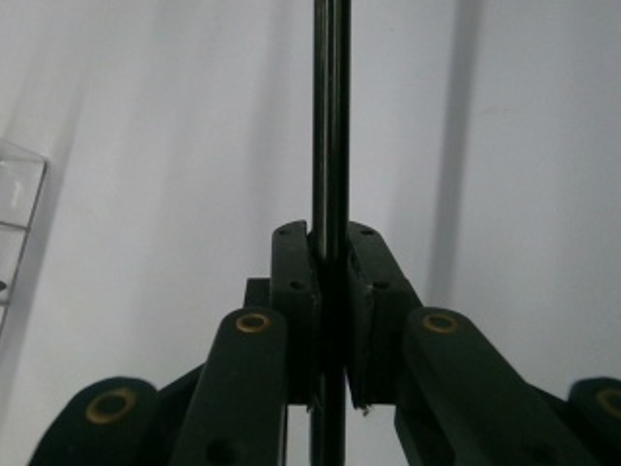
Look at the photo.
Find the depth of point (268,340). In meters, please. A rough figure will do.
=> Approx. 0.06 meters
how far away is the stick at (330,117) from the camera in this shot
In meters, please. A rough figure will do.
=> Approx. 0.08 meters
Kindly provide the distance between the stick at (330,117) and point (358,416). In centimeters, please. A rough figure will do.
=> Approx. 10 centimeters
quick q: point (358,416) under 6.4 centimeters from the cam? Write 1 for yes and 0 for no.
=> 0
